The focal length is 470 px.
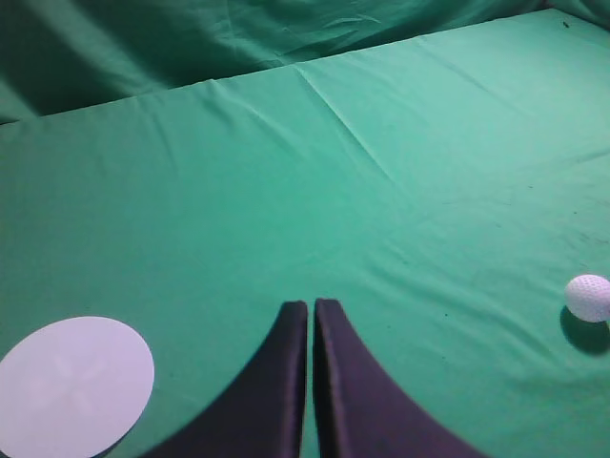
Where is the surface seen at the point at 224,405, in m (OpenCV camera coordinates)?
(-0.013, 0.030, 0.073)

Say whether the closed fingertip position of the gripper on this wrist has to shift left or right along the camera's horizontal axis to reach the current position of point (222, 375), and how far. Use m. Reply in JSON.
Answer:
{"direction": "left", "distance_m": 0.068}

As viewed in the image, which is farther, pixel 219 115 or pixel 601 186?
pixel 219 115

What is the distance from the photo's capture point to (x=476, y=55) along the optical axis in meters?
0.754

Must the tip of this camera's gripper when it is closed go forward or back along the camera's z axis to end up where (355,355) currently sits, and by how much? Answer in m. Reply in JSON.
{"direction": "back", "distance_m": 0.031}

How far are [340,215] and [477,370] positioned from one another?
0.659ft

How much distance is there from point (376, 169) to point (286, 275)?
0.613 ft

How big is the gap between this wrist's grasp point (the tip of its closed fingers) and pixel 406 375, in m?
0.285

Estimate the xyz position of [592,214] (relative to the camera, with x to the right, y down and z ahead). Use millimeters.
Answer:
(303, 1, 500)

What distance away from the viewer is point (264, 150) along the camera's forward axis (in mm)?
582

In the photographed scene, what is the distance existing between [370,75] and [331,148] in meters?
0.190

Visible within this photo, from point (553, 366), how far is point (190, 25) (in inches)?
23.56

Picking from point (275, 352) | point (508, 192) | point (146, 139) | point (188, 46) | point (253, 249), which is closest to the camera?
point (275, 352)

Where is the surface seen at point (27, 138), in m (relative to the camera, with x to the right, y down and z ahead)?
(-0.350, -0.093, 0.595)

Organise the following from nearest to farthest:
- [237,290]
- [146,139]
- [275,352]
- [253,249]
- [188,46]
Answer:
[275,352] → [237,290] → [253,249] → [146,139] → [188,46]

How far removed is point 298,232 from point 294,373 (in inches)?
15.80

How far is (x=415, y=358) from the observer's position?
386mm

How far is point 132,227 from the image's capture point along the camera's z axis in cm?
48.9

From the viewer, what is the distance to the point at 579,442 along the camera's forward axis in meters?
0.340

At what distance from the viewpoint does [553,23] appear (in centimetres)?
84.6

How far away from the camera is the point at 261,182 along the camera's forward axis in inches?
21.23

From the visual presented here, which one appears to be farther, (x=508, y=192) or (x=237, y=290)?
(x=508, y=192)

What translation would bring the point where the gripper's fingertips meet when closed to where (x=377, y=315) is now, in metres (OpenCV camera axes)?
(0.062, 0.059, 0.295)

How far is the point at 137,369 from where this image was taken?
1.231 ft

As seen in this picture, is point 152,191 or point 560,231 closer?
point 560,231

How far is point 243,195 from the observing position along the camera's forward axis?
20.63 inches

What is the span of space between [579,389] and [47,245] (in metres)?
0.492
